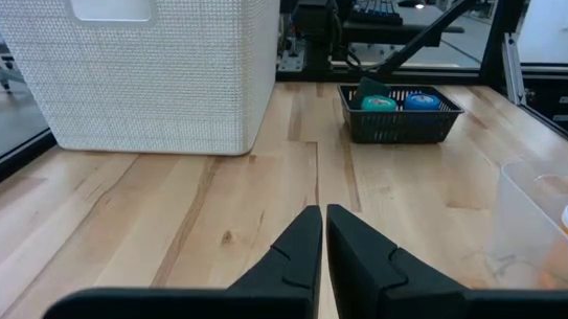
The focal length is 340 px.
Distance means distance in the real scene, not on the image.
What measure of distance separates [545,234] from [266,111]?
0.45m

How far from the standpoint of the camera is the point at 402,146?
1.568 feet

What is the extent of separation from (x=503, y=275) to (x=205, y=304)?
12.16 inches

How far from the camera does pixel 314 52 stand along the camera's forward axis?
725mm

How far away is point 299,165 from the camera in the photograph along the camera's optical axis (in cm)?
43.9

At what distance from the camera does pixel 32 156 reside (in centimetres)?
45.2

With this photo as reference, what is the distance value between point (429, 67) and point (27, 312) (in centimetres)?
81.0

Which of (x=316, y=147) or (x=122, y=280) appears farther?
(x=316, y=147)

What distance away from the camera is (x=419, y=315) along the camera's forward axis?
1.84 inches

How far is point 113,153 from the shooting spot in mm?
460

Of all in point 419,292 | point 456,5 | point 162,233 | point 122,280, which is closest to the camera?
point 419,292

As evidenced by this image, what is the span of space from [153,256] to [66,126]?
0.774 feet

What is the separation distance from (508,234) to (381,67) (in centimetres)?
54.3

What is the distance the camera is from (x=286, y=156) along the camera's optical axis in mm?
459

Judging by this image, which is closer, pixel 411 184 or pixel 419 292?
pixel 419 292

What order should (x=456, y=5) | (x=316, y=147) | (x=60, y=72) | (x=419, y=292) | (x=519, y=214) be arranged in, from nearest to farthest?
(x=419, y=292) < (x=519, y=214) < (x=60, y=72) < (x=316, y=147) < (x=456, y=5)

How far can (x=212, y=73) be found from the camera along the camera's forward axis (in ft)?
1.22

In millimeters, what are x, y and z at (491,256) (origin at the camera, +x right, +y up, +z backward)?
(182, -85, -290)

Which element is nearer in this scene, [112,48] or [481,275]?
[481,275]

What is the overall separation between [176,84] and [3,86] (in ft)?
13.20

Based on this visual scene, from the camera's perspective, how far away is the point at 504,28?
0.67m

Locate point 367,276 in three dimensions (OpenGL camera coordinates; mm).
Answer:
(17, -23, -66)

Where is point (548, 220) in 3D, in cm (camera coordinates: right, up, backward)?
(16.9, -3.9, -20.9)
